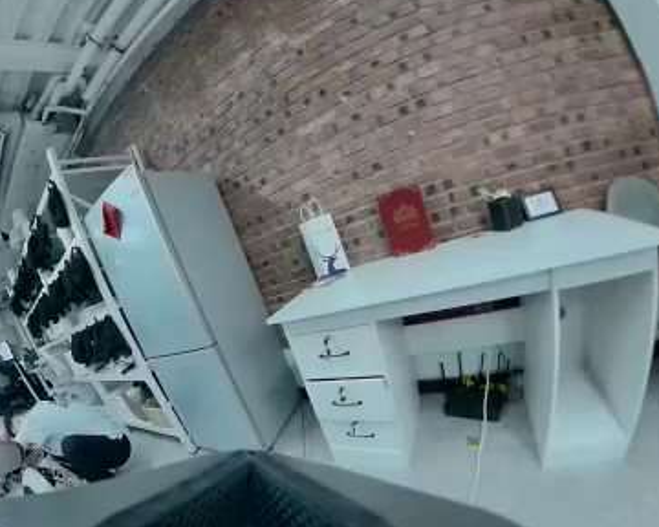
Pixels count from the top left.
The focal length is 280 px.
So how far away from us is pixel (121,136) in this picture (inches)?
64.5 in

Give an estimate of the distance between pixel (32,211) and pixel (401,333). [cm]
364.9 cm

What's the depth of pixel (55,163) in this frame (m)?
1.012 m

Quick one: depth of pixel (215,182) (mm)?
1508 mm

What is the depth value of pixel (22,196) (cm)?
168.4 cm

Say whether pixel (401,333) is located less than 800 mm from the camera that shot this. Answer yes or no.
No

